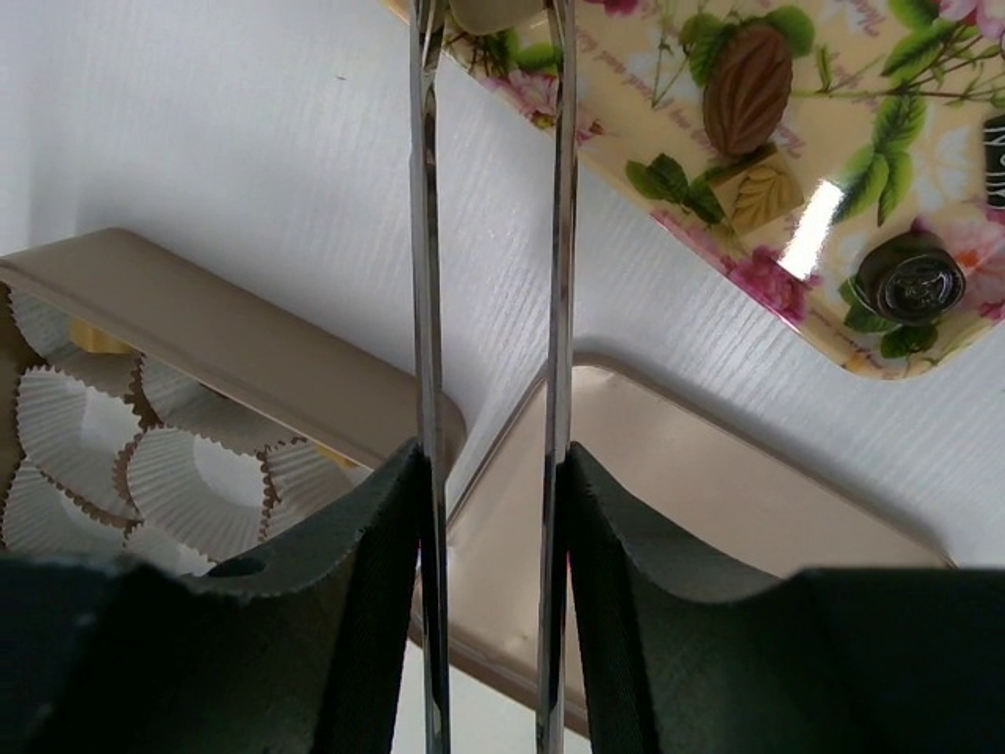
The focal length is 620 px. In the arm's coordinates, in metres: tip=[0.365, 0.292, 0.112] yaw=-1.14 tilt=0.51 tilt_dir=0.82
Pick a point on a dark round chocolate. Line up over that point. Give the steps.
Dark round chocolate: at (908, 281)
Where the gripper would land: (549, 328)
Offset right in the picture ~ 0.111 m
Offset up in the picture ~ 0.029 m
Picture right, in the arm's axes = (cos(yaw), sin(yaw)) = (cos(-1.14), sin(-1.14)) = (0.418, -0.909)
Picture up, in the arm's axes = (-sin(yaw), cos(yaw)) = (0.909, 0.418)
Move = offset right * picture right + offset up * picture up = 0.111 * (0.418, -0.909) + 0.029 * (0.909, 0.418) = (0.073, -0.089) m
Target = tip + move = (0.365, 0.292) + (0.073, -0.089) = (0.438, 0.203) m
Length of the move = sqrt(0.073**2 + (-0.089)**2) = 0.115 m
Already lined up (within 0.02 m)? 0.115 >= 0.02, so no
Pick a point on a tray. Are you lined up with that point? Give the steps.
Tray: at (899, 85)
Where the gripper would land: (549, 328)
Offset right in the picture ~ 0.099 m
Offset up in the picture ~ 0.083 m
Picture right, in the arm's axes = (cos(yaw), sin(yaw)) = (cos(-1.14), sin(-1.14)) = (0.418, -0.909)
Picture up, in the arm's axes = (-sin(yaw), cos(yaw)) = (0.909, 0.418)
Move = offset right * picture right + offset up * picture up = 0.099 * (0.418, -0.909) + 0.083 * (0.909, 0.418) = (0.117, -0.055) m
Target = tip + move = (0.365, 0.292) + (0.117, -0.055) = (0.482, 0.237) m
Length of the move = sqrt(0.117**2 + (-0.055)**2) = 0.129 m
Lined up (within 0.02 m)? 0.129 >= 0.02, so no
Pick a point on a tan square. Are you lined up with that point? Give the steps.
Tan square: at (759, 192)
Where the gripper would land: (549, 328)
Offset right in the picture ~ 0.064 m
Offset up in the picture ~ 0.054 m
Picture right, in the arm's axes = (cos(yaw), sin(yaw)) = (cos(-1.14), sin(-1.14)) = (0.418, -0.909)
Picture up, in the arm's axes = (-sin(yaw), cos(yaw)) = (0.909, 0.418)
Move = offset right * picture right + offset up * picture up = 0.064 * (0.418, -0.909) + 0.054 * (0.909, 0.418) = (0.076, -0.036) m
Target = tip + move = (0.365, 0.292) + (0.076, -0.036) = (0.441, 0.256) m
Length of the move = sqrt(0.076**2 + (-0.036)**2) = 0.084 m
Lined up (within 0.02 m)? 0.084 >= 0.02, so no
